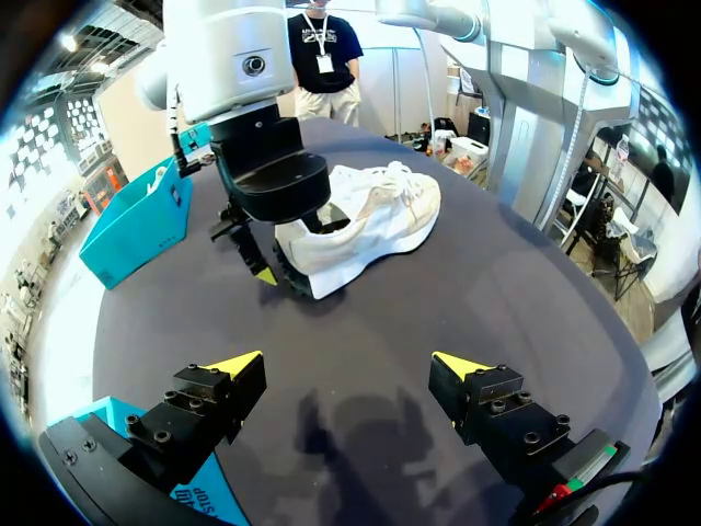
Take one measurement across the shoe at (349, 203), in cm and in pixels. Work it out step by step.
Physical size ≈ 13.4 cm
Edges: (333, 172), (378, 258)
Size in the image = √((378 − 333)² + (258 − 172)²) = 97 px
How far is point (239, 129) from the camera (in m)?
0.132
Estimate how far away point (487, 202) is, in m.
0.411
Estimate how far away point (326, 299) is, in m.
0.301
